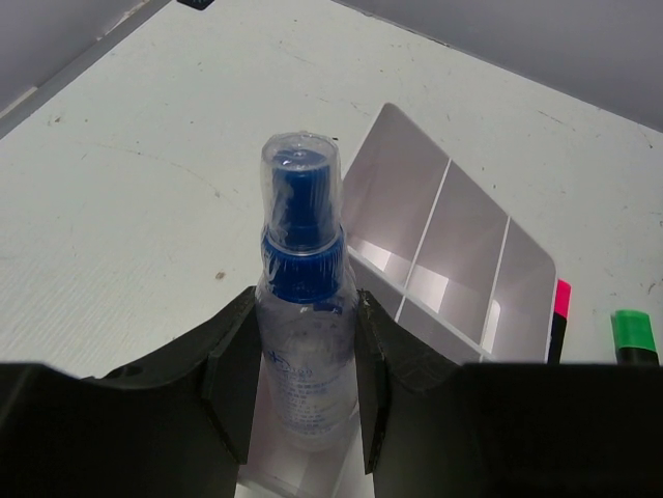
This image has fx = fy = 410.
Depth to the blue cap at x=303, y=270, please. Report lengths in centimetres. Roughly is fine.
=> ~11cm.
